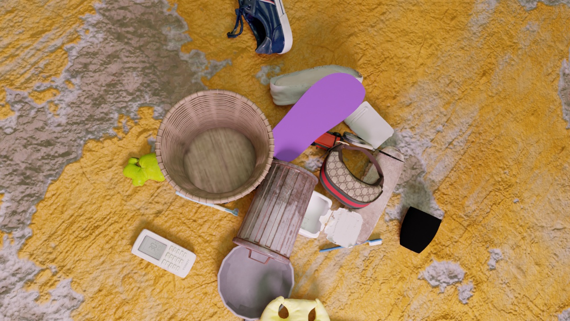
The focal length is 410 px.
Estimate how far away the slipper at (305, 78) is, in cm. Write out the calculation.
Opposite edges: (270, 93), (359, 72)
Real span across the line of sight ≈ 23.0 cm
Span in the image = √((359 − 270)² + (93 − 72)²) = 91 px
Depth = focal length × real span / span in the image = 410 × 23.0 / 91 = 103.6 cm
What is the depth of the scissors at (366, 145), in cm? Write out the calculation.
Opposite edges: (340, 136), (404, 161)
Real span across the line of sight ≈ 16.9 cm
Span in the image = √((404 − 340)² + (161 − 136)²) = 69 px
Depth = focal length × real span / span in the image = 410 × 16.9 / 69 = 100.4 cm
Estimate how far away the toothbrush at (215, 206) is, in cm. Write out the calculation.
Opposite edges: (175, 193), (238, 212)
Real span across the line of sight ≈ 15.5 cm
Span in the image = √((238 − 175)² + (212 − 193)²) = 66 px
Depth = focal length × real span / span in the image = 410 × 15.5 / 66 = 96.3 cm
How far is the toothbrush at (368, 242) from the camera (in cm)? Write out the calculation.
Opposite edges: (319, 251), (382, 241)
Real span across the line of sight ≈ 16.0 cm
Span in the image = √((382 − 319)² + (251 − 241)²) = 64 px
Depth = focal length × real span / span in the image = 410 × 16.0 / 64 = 102.5 cm
